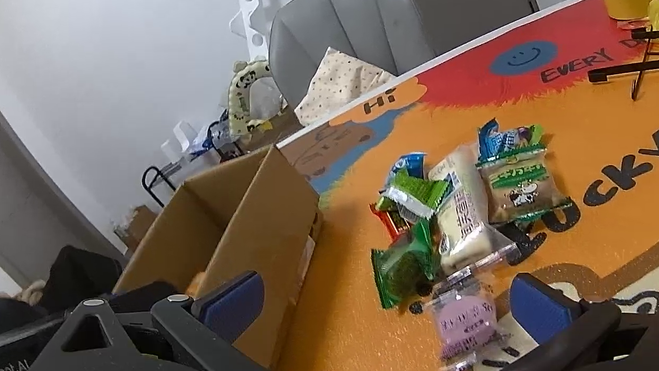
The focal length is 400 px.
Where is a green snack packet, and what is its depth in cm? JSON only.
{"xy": [406, 267], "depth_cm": 27.7}
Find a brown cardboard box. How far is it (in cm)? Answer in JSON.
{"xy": [247, 215], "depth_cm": 30.7}
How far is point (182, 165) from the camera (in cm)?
203.8
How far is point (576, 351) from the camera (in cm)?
6.6
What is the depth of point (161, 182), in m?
2.310
